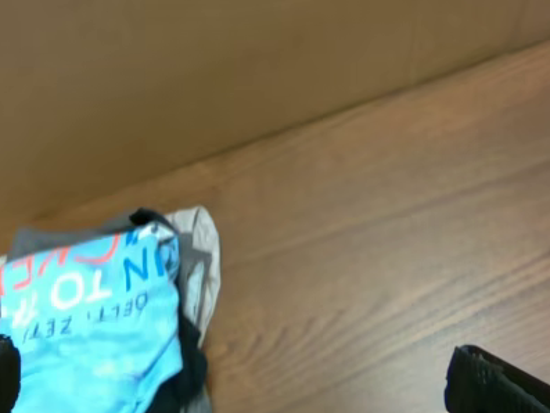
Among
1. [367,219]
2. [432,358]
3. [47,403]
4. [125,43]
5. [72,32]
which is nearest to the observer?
[47,403]

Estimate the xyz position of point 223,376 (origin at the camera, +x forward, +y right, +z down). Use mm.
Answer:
(494, -57, 187)

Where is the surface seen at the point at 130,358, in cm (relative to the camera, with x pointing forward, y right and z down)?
(38.0, -12.5, 13.1)

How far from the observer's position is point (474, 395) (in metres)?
0.089

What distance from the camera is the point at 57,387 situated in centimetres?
36.6

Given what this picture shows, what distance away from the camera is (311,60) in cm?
52.5

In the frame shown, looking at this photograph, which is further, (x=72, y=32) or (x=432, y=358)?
(x=432, y=358)

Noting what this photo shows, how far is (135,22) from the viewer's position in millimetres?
415

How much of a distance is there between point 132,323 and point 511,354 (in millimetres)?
365

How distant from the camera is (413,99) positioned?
2.010ft

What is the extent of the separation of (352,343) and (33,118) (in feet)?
1.390

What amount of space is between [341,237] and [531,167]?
231mm

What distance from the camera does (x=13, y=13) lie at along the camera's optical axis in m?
0.369

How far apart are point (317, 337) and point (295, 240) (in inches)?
4.63

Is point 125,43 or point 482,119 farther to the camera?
point 482,119

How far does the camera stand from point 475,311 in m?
0.481

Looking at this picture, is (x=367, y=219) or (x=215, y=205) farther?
(x=215, y=205)

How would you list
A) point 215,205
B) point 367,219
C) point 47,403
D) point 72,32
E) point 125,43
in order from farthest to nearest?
point 215,205 → point 367,219 → point 125,43 → point 72,32 → point 47,403

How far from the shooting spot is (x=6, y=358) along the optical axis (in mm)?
87

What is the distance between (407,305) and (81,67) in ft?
1.381

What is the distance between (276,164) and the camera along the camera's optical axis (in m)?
0.606

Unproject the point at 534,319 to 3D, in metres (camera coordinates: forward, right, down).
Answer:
(0.468, 0.256, 0.112)

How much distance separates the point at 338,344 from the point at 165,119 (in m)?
0.326
